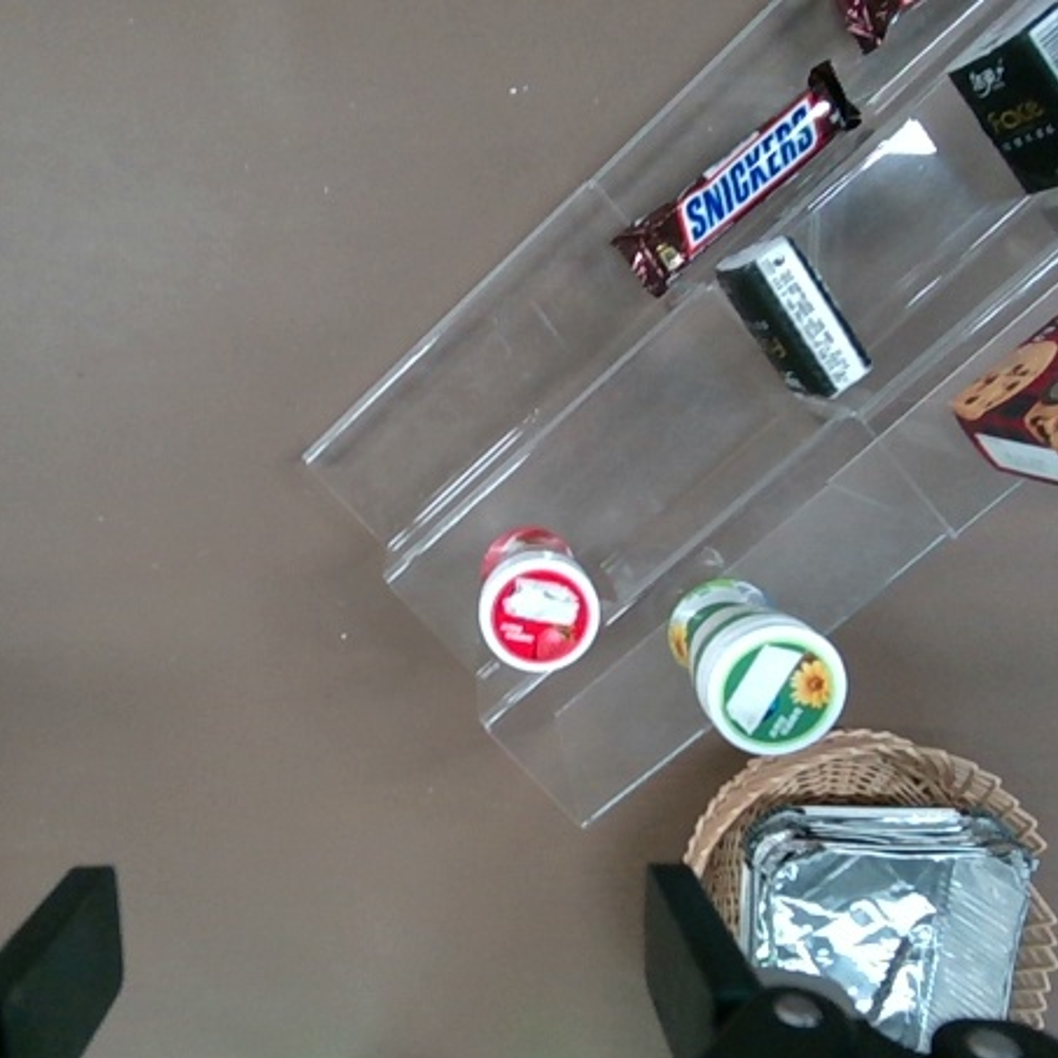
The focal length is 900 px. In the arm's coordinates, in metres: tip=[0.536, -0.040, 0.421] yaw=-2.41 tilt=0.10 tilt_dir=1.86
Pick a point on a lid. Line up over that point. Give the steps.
Lid: at (538, 601)
Going straight down, the gripper lands at: (457, 501)
Gap right in the image ≈ 0.041 m
Gap up in the image ≈ -0.020 m
Image right, in the arm's axes = (cos(yaw), sin(yaw)) = (cos(-2.41), sin(-2.41)) = (-0.744, -0.668)
Image up, in the arm's axes = (-sin(yaw), cos(yaw)) = (0.668, -0.744)
Move = gap right × image right + gap up × image up = 0.041 × (-0.744, -0.668) + (-0.020) × (0.668, -0.744) = (-0.044, -0.013) m
New position = tip + move = (0.536, -0.040) + (-0.044, -0.013) = (0.492, -0.053) m
Length of the move = √((-0.044)² + (-0.013)²) = 0.046 m
Lined up already (within 0.02 m)? 0.046 ≥ 0.02, so no
